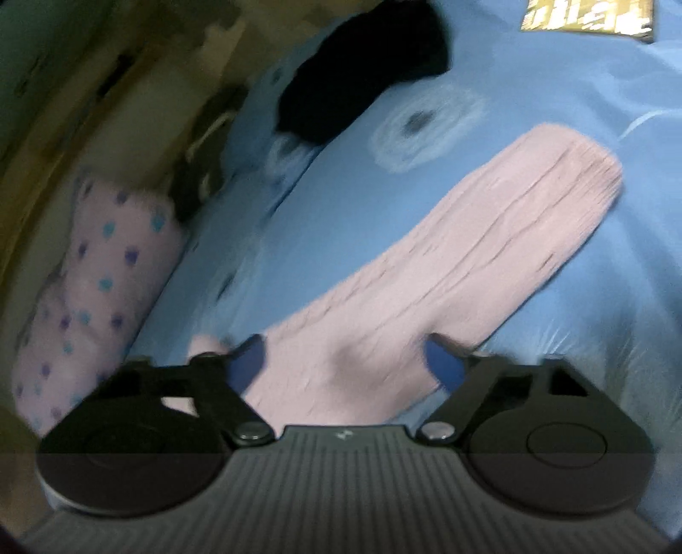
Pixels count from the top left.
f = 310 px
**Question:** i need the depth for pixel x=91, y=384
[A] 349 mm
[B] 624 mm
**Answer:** B

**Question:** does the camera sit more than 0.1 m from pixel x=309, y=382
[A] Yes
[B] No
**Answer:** A

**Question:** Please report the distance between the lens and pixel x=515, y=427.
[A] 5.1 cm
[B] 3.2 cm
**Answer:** A

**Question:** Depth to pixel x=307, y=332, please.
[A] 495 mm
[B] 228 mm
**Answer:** B

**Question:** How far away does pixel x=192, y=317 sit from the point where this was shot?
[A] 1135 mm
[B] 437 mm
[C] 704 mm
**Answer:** B

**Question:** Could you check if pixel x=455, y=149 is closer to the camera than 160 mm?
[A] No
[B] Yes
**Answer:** A

